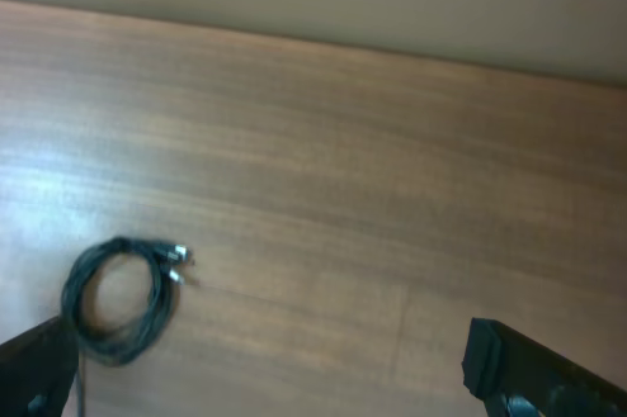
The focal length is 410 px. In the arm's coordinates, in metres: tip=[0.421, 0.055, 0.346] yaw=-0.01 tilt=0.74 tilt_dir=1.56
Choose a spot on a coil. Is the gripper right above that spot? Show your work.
Coil: pixel (161, 309)
Going straight down, the gripper lands at: (280, 325)
Offset right in the picture ≈ -0.126 m
Offset up in the picture ≈ 0.015 m
Picture right, in the arm's axes = (cos(yaw), sin(yaw)) = (cos(-0.01), sin(-0.01)) = (1.000, -0.010)
Picture up, in the arm's axes = (-sin(yaw), cos(yaw)) = (0.010, 1.000)
Move = offset right * picture right + offset up * picture up = -0.126 * (1.000, -0.010) + 0.015 * (0.010, 1.000) = (-0.126, 0.016) m
Goal = tip + move = (0.421, 0.055) + (-0.126, 0.016) = (0.295, 0.071) m
Length of the move = sqrt((-0.126)^2 + 0.016^2) = 0.127 m
Lined up (within 0.02 m)? 0.127 >= 0.02, so no
